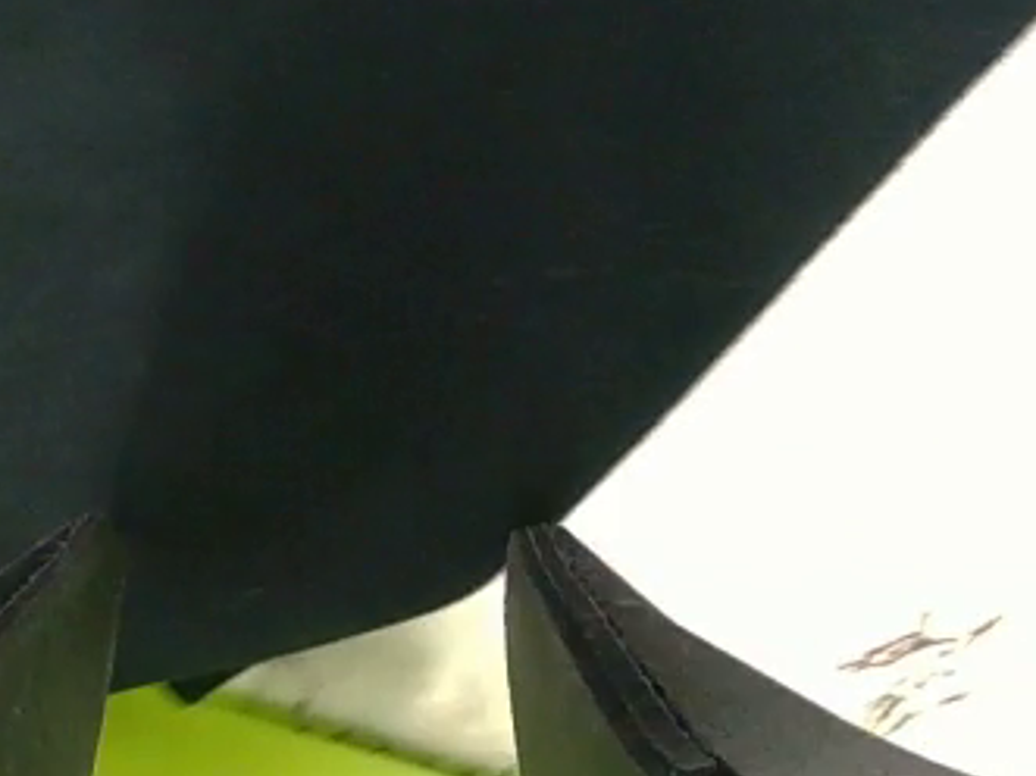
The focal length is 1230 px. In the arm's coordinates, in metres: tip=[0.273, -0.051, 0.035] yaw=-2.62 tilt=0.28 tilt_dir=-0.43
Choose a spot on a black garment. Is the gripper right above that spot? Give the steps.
Black garment: pixel (233, 92)
Spot straight below the gripper: (342, 474)
Error right in the image ~ -0.010 m
Error up in the image ~ 0.052 m
Image right, in the arm's axes = (cos(yaw), sin(yaw)) = (cos(-2.62), sin(-2.62)) = (-0.867, -0.498)
Image up, in the arm's axes = (-sin(yaw), cos(yaw)) = (0.498, -0.867)
Move = error right * image right + error up * image up = -0.010 * (-0.867, -0.498) + 0.052 * (0.498, -0.867) = (0.035, -0.040) m
Target = tip + move = (0.273, -0.051) + (0.035, -0.040) = (0.308, -0.091) m
Length of the move = sqrt(0.035**2 + (-0.040)**2) = 0.053 m
Lined up (within 0.02 m)? 0.053 >= 0.02, so no
